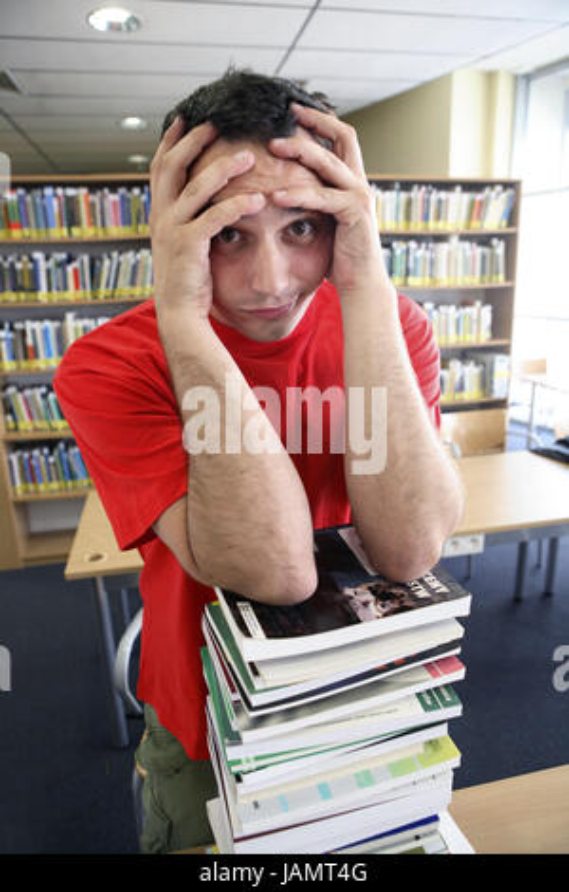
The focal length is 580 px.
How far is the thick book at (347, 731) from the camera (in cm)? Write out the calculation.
Edges: (211, 719), (462, 706)
Real size ≈ 24.4 cm
Apparent size = √((462 − 211)² + (719 − 706)²) = 251 px
Depth = focal length × real size / apparent size = 580 × 24.4 / 251 = 56.4 cm
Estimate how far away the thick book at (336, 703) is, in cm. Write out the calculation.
Edges: (240, 723), (464, 674)
Real size ≈ 22.0 cm
Apparent size = √((464 − 240)² + (723 − 674)²) = 229 px
Depth = focal length × real size / apparent size = 580 × 22.0 / 229 = 55.7 cm
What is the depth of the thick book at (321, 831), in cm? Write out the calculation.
Edges: (212, 831), (449, 803)
Real size ≈ 24.3 cm
Apparent size = √((449 − 212)² + (831 − 803)²) = 239 px
Depth = focal length × real size / apparent size = 580 × 24.3 / 239 = 59.0 cm
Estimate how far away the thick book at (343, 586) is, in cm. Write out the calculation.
Edges: (230, 629), (451, 576)
Real size ≈ 22.3 cm
Apparent size = √((451 − 230)² + (629 − 576)²) = 227 px
Depth = focal length × real size / apparent size = 580 × 22.3 / 227 = 57.0 cm
